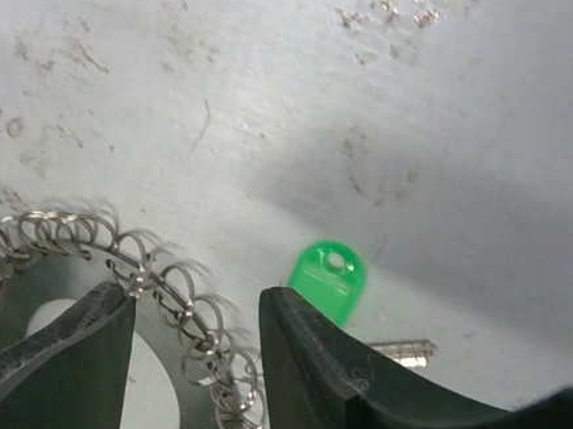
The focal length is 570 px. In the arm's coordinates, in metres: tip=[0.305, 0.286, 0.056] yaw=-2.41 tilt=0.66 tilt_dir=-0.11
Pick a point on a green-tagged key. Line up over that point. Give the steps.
Green-tagged key: pixel (327, 275)
Spot straight below the gripper: (264, 225)
Offset right in the image: about 0.023 m
Offset up in the image: about -0.013 m
Image right, in the arm's axes = (cos(yaw), sin(yaw)) = (cos(-2.41), sin(-2.41)) = (-0.744, -0.668)
Image up, in the arm's axes = (-sin(yaw), cos(yaw)) = (0.668, -0.744)
Move = offset right * image right + offset up * image up = 0.023 * (-0.744, -0.668) + (-0.013) * (0.668, -0.744) = (-0.026, -0.006) m
Goal = tip + move = (0.305, 0.286) + (-0.026, -0.006) = (0.279, 0.280) m
Length of the move = sqrt((-0.026)^2 + (-0.006)^2) = 0.027 m
Already lined up (within 0.02 m)? 0.027 >= 0.02, so no
